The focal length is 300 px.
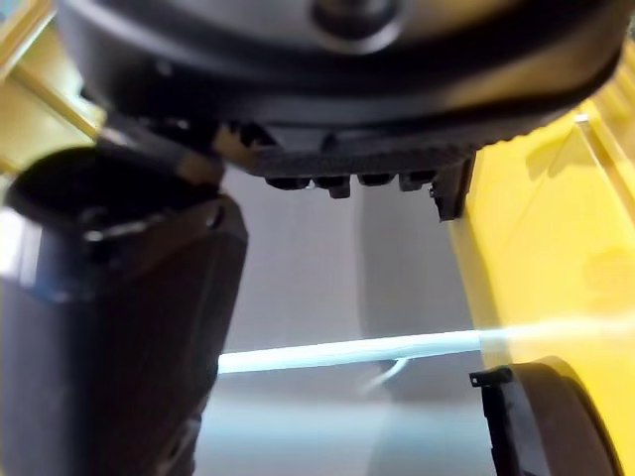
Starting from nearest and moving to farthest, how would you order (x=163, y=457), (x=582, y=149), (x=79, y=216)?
1. (x=79, y=216)
2. (x=163, y=457)
3. (x=582, y=149)

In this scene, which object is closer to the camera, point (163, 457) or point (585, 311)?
point (163, 457)

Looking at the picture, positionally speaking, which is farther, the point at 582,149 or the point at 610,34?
the point at 582,149

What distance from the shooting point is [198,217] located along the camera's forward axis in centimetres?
6.0

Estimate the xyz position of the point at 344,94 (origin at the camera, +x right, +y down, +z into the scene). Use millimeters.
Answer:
(3, -25, 49)

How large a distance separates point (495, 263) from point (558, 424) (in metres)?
0.229

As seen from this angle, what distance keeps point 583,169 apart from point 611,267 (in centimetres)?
6.2

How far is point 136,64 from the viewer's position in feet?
0.155

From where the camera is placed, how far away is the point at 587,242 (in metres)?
0.187

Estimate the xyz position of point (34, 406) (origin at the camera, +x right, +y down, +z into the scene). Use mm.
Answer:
(-44, 24, 44)

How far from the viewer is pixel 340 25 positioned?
0.142 ft

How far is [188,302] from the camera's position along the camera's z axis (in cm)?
6.1

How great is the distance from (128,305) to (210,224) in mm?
22

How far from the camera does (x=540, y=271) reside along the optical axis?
10.02 inches

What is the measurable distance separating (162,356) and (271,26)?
2.34 inches

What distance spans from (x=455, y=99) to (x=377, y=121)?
1.3 cm

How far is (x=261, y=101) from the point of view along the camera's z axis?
0.051 meters

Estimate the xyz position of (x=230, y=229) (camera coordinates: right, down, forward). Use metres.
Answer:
(-0.022, -0.003, 0.071)

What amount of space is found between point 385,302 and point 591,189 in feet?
2.551

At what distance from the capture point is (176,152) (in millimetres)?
58

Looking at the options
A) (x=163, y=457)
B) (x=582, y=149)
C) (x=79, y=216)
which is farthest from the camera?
(x=582, y=149)

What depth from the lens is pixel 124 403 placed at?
5.1 centimetres

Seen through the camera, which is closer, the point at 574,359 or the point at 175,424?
the point at 175,424
